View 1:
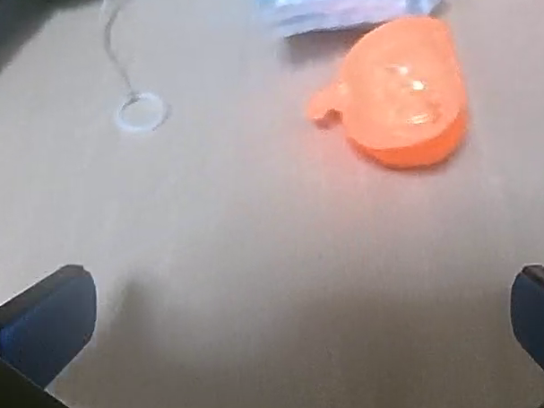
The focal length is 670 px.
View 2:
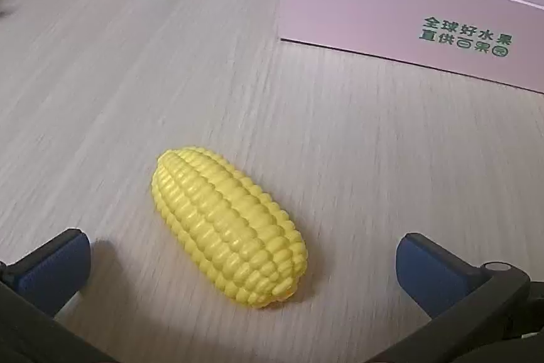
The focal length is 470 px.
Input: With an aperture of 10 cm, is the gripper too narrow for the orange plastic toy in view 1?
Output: no
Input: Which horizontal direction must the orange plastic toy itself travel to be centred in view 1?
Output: left
